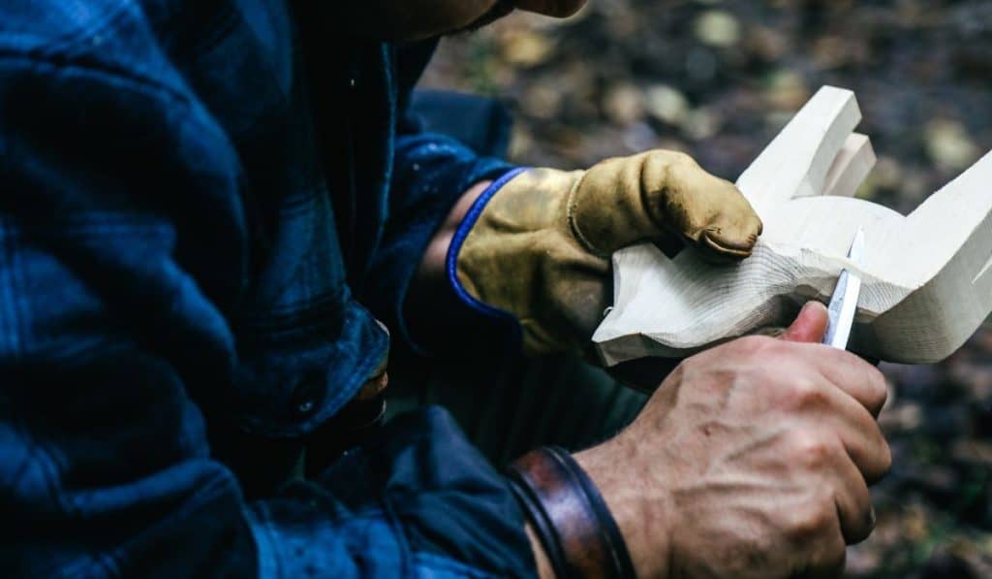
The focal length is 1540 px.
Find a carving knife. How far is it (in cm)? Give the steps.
Pixel: (845, 298)
Endpoints: (834, 346), (860, 229)
Apparent size = √((860 − 834)² + (346 − 229)²) = 120 px
Actual size ≈ 5.8 cm
Distance = focal length × actual size / apparent size = 1540 × 5.8 / 120 = 74.4 cm
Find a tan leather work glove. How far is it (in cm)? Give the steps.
Pixel: (582, 234)
Endpoints: (460, 281), (734, 189)
Apparent size = √((734 − 460)² + (281 − 189)²) = 289 px
Actual size ≈ 15.9 cm
Distance = focal length × actual size / apparent size = 1540 × 15.9 / 289 = 84.7 cm
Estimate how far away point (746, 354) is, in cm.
73.9
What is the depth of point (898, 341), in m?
0.756
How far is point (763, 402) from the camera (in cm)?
72.3
